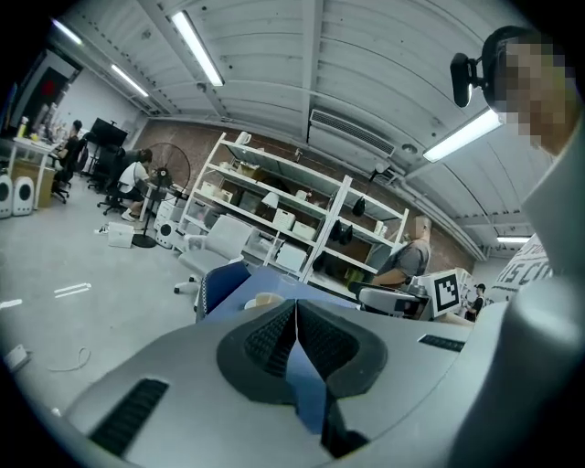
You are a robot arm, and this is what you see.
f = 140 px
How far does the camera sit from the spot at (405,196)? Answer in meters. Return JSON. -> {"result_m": 2.01}
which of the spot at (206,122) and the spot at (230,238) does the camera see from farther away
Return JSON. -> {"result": "spot at (206,122)"}
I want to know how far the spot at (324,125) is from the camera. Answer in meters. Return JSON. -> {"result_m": 1.61}
